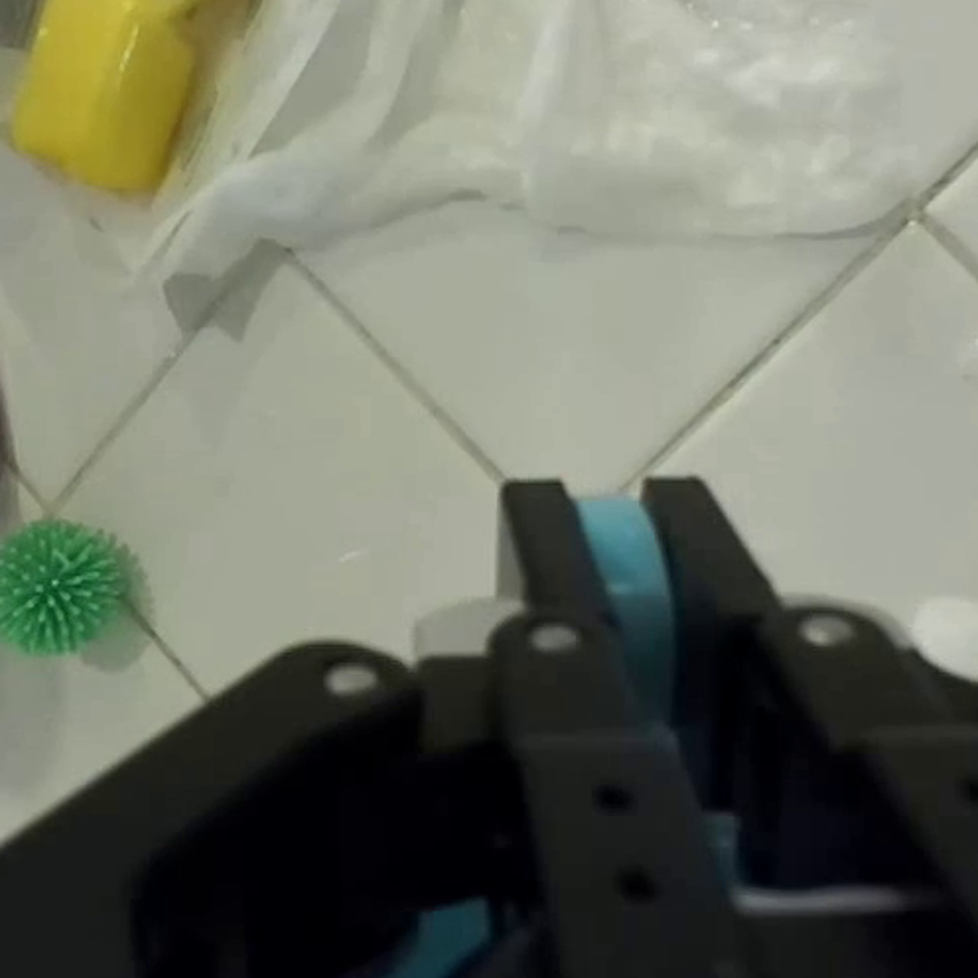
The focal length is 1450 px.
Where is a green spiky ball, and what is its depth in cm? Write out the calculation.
Pixel: (64, 570)
Edge pixels: (25, 651), (87, 527)
Apparent size = sqrt((87 - 25)^2 + (651 - 527)^2) = 139 px
Actual size: about 3.7 cm
Distance = focal length * actual size / apparent size = 1450 * 3.7 / 139 = 38.6 cm
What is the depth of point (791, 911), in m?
0.096
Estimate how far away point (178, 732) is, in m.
0.114
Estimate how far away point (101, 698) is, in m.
0.429
